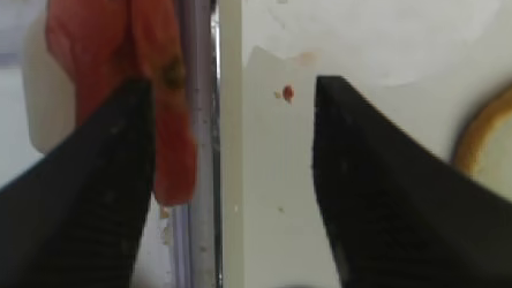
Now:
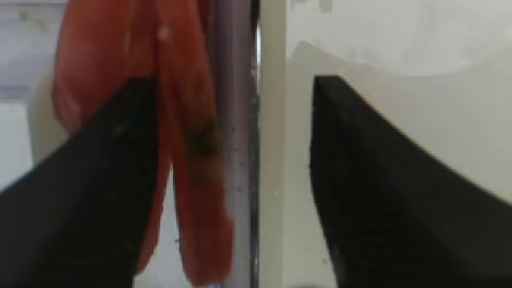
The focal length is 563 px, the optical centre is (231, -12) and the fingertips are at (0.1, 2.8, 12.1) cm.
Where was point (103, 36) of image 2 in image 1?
out of view
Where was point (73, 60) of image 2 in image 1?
[62, 4]
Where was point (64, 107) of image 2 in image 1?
[55, 42]
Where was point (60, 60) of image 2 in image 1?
[51, 5]
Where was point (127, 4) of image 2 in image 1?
out of view
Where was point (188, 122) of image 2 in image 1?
[156, 56]
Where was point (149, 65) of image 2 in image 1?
[123, 16]
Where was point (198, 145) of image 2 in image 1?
[165, 77]
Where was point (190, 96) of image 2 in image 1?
[159, 28]
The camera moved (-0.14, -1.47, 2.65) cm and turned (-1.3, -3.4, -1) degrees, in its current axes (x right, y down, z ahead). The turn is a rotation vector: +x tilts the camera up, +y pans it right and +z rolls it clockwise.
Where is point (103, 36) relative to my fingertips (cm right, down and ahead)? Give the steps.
In image 1: out of view, so can't triangulate
Depth by eye ≈ 11.9 cm
Right of the camera = (x − centre x) × depth ÷ focal length = (103 − 231) × 11.9 ÷ 563 = -2.7 cm
Down from the camera = (y − centre y) × depth ÷ focal length = (36 − (-12)) × 11.9 ÷ 563 = 1.0 cm
Offset = (right, down, depth) − fingertips = (-2.7, 1.0, 11.9) − (0.1, 2.8, 12.1) = (-2.8, -1.8, -0.2) cm
Would the fingertips close on that exact spot? maybe
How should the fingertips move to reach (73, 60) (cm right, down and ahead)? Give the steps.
In image 1: (62, 4)
Lens distortion: small
With the camera's turn undone = (62, 4) rotated by (1.3, 3.4, 1) degrees = (98, -12)
Parallax in y = -12 − 60 = -72 px
Pixels from centre = -12 − (-12) = 0 px
Depth = (focal length × move down − pixels from centre × move ahead) ÷ parallax = (563 × (-1.47) − 0 × 2.65) ÷ (-72) = (-827.61 − 0) ÷ (-72) = -827.61 ÷ (-72) = 11.5 cm
Right of the camera = (x − centre x) × depth ÷ focal length = (73 − 231) × 11.5 ÷ 563 = -3.2 cm
Down from the camera = (y − centre y) × depth ÷ focal length = (60 − (-12)) × 11.5 ÷ 563 = 1.5 cm
Offset = (right, down, depth) − fingertips = (-3.2, 1.5, 11.5) − (0.1, 2.8, 12.1) = (-3.3, -1.3, -0.6) cm
Would the fingertips close on that exact spot? maybe
